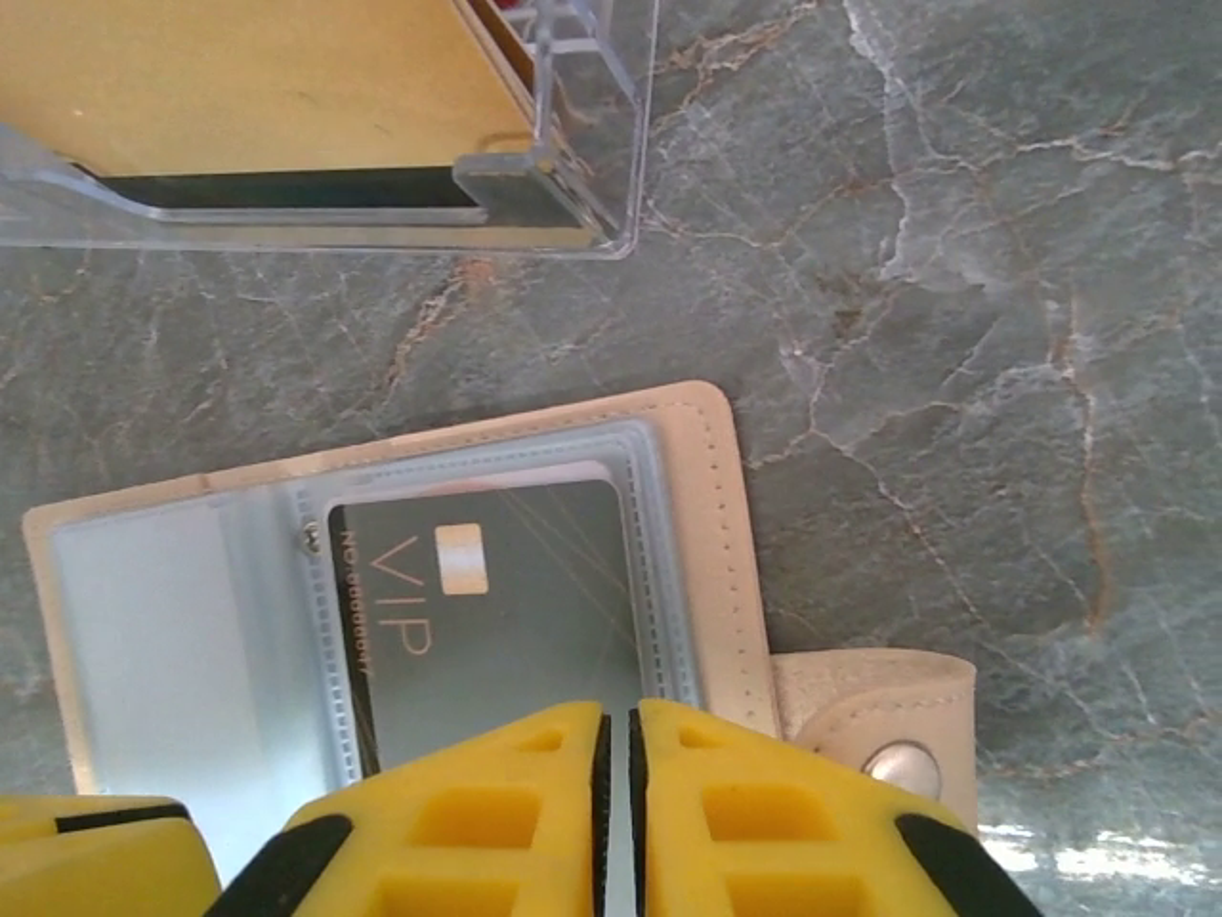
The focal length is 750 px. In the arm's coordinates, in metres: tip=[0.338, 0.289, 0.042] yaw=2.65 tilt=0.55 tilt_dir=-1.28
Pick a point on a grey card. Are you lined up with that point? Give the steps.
Grey card: at (506, 593)
Where the gripper would land: (665, 688)
Offset right in the image ≈ -0.025 m
Offset up in the image ≈ 0.011 m
Image right, in the arm's axes = (cos(yaw), sin(yaw)) = (cos(2.65), sin(2.65)) = (-0.882, 0.472)
Image up, in the arm's axes = (-sin(yaw), cos(yaw)) = (-0.472, -0.882)
Move = offset right × image right + offset up × image up = -0.025 × (-0.882, 0.472) + 0.011 × (-0.472, -0.882) = (0.017, -0.022) m
New position = tip + move = (0.338, 0.289) + (0.017, -0.022) = (0.355, 0.267) m
Distance to move = √(0.017² + (-0.022)²) = 0.028 m
Lined up (within 0.02 m)? 0.028 ≥ 0.02, so no
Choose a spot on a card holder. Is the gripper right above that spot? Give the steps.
Card holder: at (716, 497)
Where the gripper would land: (665, 688)
Offset right in the image ≈ 0.006 m
Offset up in the image ≈ 0.027 m
Image right, in the arm's axes = (cos(yaw), sin(yaw)) = (cos(2.65), sin(2.65)) = (-0.882, 0.472)
Image up, in the arm's axes = (-sin(yaw), cos(yaw)) = (-0.472, -0.882)
Move = offset right × image right + offset up × image up = 0.006 × (-0.882, 0.472) + 0.027 × (-0.472, -0.882) = (-0.018, -0.021) m
New position = tip + move = (0.338, 0.289) + (-0.018, -0.021) = (0.320, 0.268) m
Distance to move = √((-0.018)² + (-0.021)²) = 0.028 m
Lined up (within 0.02 m)? 0.028 ≥ 0.02, so no
